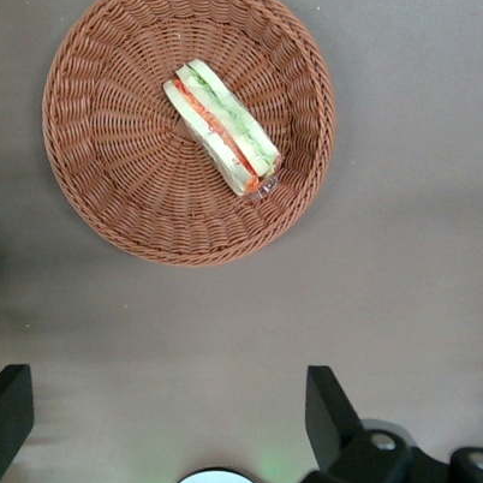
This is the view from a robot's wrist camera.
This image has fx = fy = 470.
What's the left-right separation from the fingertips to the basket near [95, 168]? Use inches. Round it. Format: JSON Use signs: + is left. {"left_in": 4}
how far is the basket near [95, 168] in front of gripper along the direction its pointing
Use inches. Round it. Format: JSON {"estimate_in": 15}
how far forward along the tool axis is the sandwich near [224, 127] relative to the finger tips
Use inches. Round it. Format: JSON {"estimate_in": 11}
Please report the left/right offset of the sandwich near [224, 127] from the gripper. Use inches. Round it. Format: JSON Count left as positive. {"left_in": -1}
